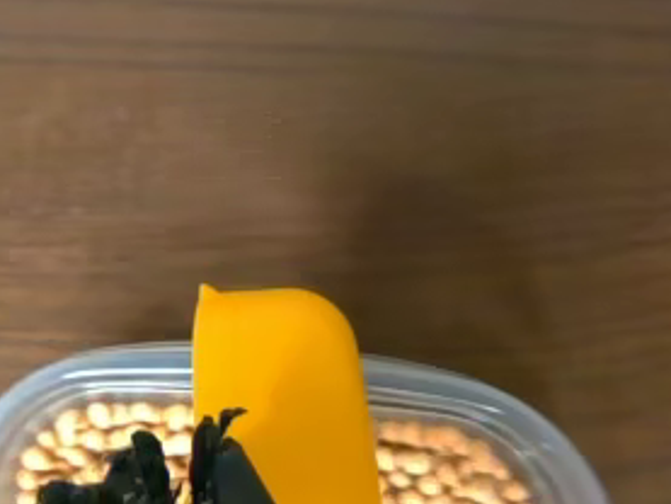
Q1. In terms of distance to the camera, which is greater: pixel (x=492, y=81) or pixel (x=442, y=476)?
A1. Pixel (x=492, y=81)

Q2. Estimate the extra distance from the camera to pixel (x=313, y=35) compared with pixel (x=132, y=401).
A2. About 9.7 cm

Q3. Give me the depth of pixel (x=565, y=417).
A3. About 27.7 cm

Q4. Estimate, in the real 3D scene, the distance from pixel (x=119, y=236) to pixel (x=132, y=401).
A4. About 8.8 cm

